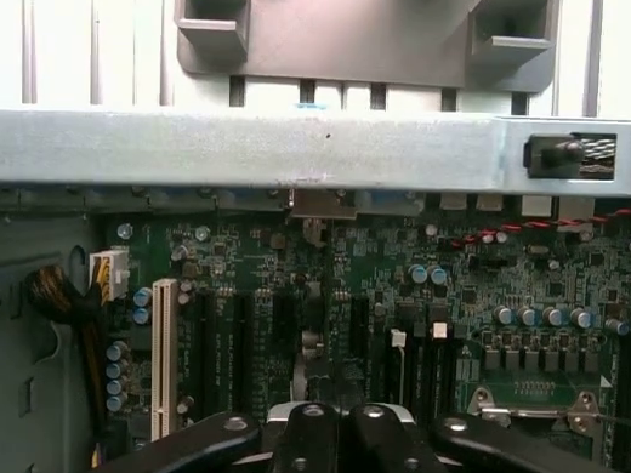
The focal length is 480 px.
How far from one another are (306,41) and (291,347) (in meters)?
0.167

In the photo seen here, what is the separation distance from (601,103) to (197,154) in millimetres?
256

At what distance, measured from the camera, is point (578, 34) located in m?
0.267

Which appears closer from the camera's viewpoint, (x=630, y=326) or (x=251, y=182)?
(x=251, y=182)

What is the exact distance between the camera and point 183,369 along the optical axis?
256 mm

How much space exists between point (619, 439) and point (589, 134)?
0.750 feet

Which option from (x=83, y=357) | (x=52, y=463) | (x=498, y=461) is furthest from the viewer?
(x=83, y=357)

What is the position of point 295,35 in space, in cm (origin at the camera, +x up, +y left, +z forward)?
(11.1, 1.1, 26.2)

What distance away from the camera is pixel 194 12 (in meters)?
0.234

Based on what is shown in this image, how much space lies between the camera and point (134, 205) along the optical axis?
5.67 inches

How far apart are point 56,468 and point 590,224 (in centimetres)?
27.7

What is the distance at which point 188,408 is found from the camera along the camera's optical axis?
10.02 inches

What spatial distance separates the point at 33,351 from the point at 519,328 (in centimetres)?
23.6

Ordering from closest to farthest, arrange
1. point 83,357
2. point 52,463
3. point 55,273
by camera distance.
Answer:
point 55,273 < point 52,463 < point 83,357

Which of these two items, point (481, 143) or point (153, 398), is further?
point (153, 398)

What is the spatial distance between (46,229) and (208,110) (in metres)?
0.146

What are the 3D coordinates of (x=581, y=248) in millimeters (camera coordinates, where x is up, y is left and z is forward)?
(-6, -141, 253)

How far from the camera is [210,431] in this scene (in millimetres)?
99

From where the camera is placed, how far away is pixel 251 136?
0.332 feet

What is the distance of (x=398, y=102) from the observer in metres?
0.268

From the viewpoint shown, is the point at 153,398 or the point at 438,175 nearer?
the point at 438,175

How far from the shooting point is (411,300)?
10.01 inches

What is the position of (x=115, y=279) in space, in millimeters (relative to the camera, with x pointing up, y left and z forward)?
(-21, 99, 235)
